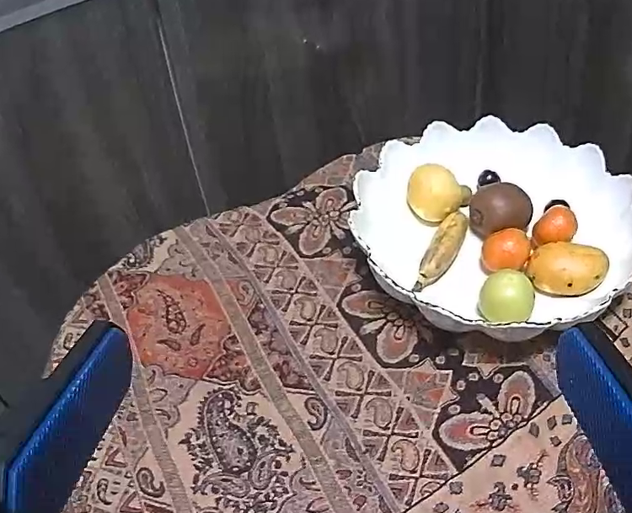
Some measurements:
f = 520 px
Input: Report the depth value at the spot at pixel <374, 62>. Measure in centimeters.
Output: Approximately 62.4 cm.
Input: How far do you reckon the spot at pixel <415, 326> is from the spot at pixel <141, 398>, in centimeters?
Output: Around 24.3 cm, point to point.
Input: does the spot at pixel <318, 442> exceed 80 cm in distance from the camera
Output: No
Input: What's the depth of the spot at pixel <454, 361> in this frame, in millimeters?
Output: Looks like 415 mm.
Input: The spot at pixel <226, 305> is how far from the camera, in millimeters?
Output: Looks like 483 mm.
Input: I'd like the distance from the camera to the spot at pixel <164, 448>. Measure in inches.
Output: The depth is 14.8 in.
